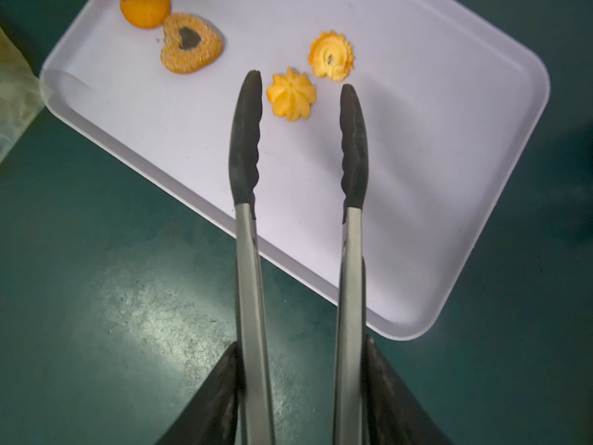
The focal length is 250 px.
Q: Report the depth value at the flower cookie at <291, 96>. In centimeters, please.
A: 21.8 cm
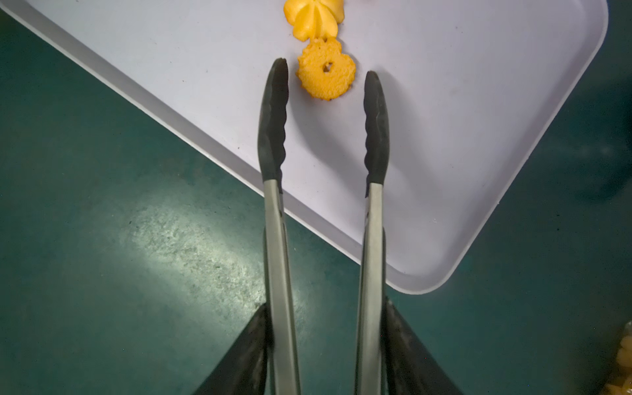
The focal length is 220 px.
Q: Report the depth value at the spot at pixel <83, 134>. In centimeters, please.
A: 16.3 cm
